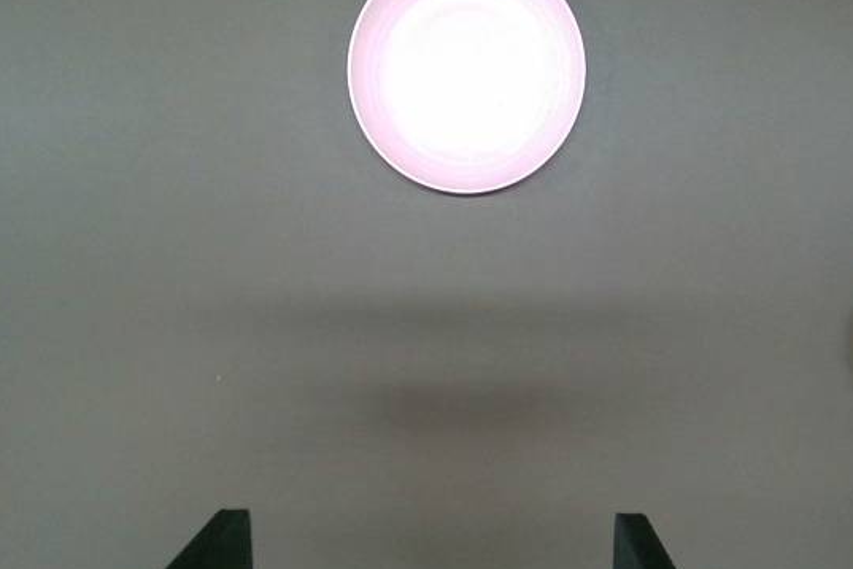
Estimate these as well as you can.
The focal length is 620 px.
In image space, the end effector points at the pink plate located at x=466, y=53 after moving up.
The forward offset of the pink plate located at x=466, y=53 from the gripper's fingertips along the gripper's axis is 37.9cm.
